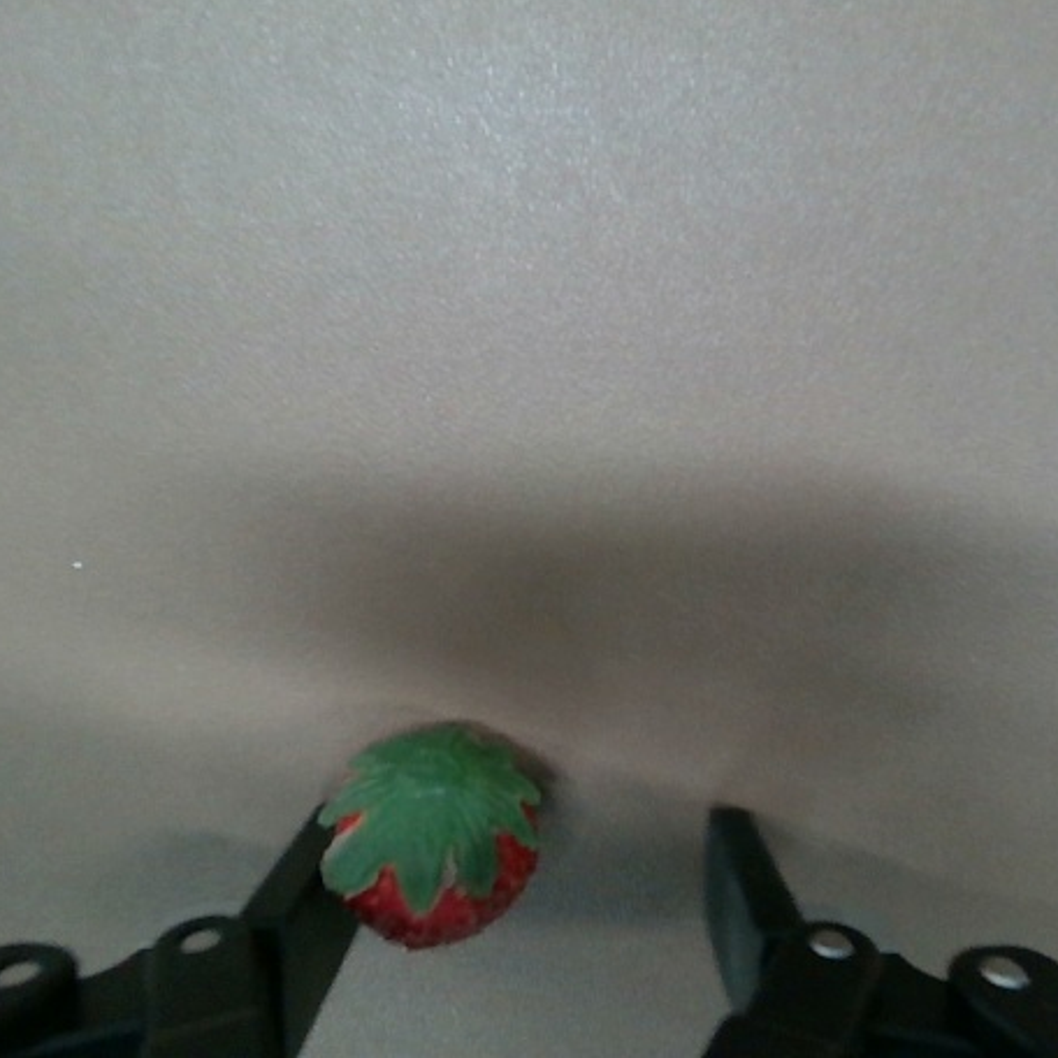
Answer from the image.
<question>Before I do anything, I need to know how wide the strawberry at pixel (x=435, y=866) is.</question>
<answer>Around 32 mm.</answer>
<question>How far off is the strawberry at pixel (x=435, y=866) from whoever took this picture?</question>
<answer>Around 124 mm.</answer>
